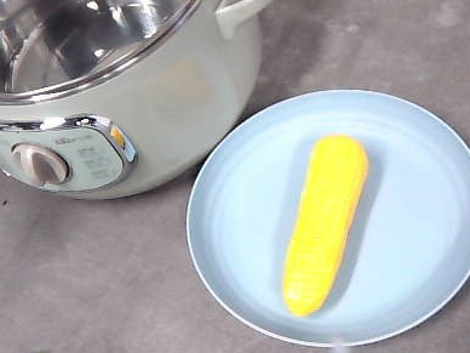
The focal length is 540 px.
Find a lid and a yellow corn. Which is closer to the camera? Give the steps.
Lid: pixel (0, 35), depth ≈ 45.2 cm
Yellow corn: pixel (337, 171), depth ≈ 36.8 cm
Compare the depths: 36.8 < 45.2
Closer to the camera: yellow corn
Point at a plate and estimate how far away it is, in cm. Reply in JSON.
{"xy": [418, 234], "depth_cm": 37.2}
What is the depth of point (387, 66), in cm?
44.2
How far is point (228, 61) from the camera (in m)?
0.383
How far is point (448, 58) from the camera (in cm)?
43.0
